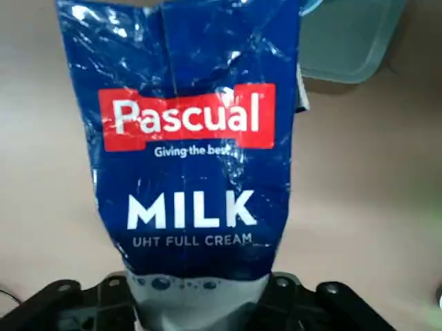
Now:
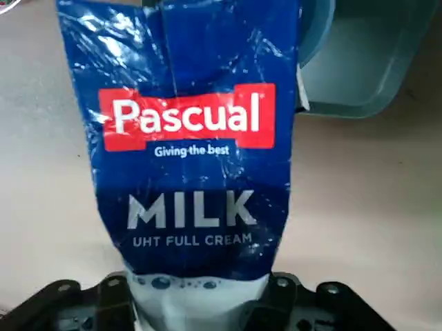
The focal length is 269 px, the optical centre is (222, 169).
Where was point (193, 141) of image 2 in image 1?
moved
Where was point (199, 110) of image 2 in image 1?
moved
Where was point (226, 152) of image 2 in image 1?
moved
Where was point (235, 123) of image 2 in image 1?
moved
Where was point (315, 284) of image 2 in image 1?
[311, 257]
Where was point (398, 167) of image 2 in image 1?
[384, 134]
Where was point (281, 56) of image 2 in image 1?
moved
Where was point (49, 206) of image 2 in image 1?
[65, 165]
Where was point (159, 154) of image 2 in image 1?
moved
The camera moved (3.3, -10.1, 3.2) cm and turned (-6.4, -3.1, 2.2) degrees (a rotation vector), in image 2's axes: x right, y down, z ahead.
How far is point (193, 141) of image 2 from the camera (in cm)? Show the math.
Match in image 1: it moved, so can't triangulate
Depth ≈ 7.0 cm
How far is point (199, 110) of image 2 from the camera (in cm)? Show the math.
Match in image 1: it moved, so can't triangulate
Depth ≈ 6.9 cm
